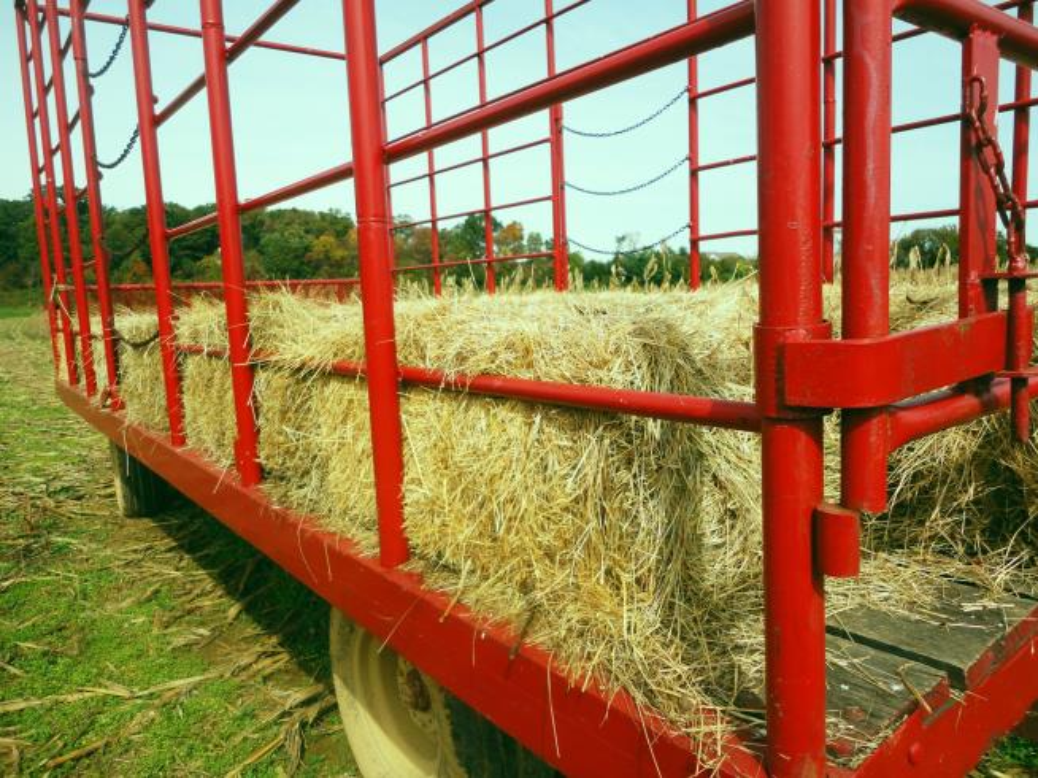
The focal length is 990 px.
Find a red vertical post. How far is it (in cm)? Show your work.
Location: (978, 183)
Edges: (975, 313), (981, 30)
Size in pixels = sqrt((981 - 975)^2 + (313 - 30)^2) = 283 px
True size: about 30.9 cm
Depth = focal length * true size / size in pixels = 990 * 30.9 / 283 = 108.1 cm
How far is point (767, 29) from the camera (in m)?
0.898
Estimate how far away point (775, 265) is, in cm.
92.2
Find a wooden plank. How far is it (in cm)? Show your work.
Location: (872, 694)
Edges: (829, 724), (921, 664)
Size in pixels = sqrt((921 - 829)^2 + (724 - 664)^2) = 110 px
True size: about 12.9 cm
Depth = focal length * true size / size in pixels = 990 * 12.9 / 110 = 116.1 cm
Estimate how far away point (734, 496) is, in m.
1.422
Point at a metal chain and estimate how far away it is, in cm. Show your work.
Location: (994, 165)
Edges: (970, 77), (1018, 258)
Size in pixels = sqrt((1018 - 970)^2 + (258 - 77)^2) = 187 px
True size: about 20.1 cm
Depth = focal length * true size / size in pixels = 990 * 20.1 / 187 = 106.4 cm
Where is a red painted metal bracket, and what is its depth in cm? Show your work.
Location: (892, 364)
Edges: (783, 383), (1005, 342)
Size in pixels = sqrt((1005 - 783)^2 + (383 - 342)^2) = 226 px
True size: about 21.0 cm
Depth = focal length * true size / size in pixels = 990 * 21.0 / 226 = 92.0 cm
